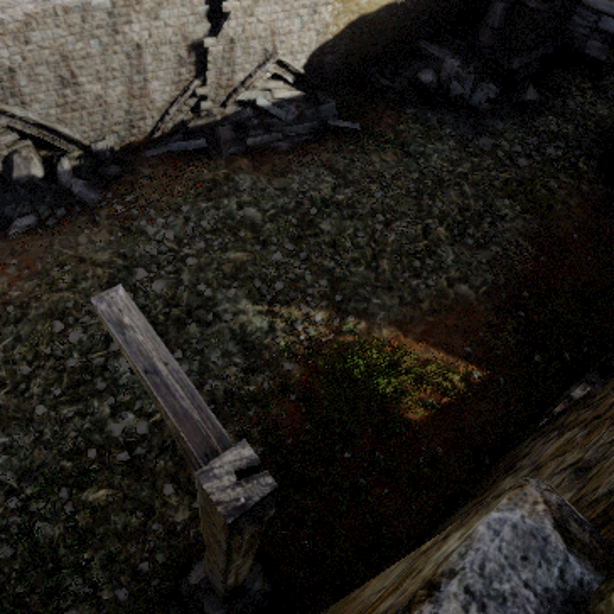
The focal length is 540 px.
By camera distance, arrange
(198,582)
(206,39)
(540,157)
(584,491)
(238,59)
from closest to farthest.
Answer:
(584,491), (198,582), (206,39), (238,59), (540,157)

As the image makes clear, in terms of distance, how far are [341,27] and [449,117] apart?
294 centimetres

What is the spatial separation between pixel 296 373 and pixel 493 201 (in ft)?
16.9

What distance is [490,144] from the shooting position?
10806 millimetres

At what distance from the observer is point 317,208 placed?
964cm

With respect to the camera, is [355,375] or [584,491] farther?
[355,375]

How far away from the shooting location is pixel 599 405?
4575mm

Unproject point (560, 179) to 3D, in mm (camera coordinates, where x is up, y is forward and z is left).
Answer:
(2625, 10481, -5160)

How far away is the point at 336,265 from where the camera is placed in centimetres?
910

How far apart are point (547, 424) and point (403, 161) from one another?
5.97 meters

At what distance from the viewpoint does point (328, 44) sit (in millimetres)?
10235

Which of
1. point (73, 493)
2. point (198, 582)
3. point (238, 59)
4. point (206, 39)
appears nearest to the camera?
point (198, 582)

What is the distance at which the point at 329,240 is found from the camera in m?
9.33

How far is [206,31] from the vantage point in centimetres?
900

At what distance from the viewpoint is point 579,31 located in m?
12.7

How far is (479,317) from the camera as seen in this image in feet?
29.1

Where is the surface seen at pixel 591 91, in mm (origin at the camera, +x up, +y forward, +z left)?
(5129, 11932, -6756)

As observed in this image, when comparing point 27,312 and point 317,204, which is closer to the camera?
point 27,312

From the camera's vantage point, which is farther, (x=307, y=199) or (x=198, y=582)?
(x=307, y=199)

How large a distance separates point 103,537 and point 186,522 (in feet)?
3.17

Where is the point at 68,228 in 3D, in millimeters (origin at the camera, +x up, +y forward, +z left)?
(1384, 9093, 3979)

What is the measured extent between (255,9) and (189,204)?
143 inches

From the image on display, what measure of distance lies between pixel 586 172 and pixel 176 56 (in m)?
8.41
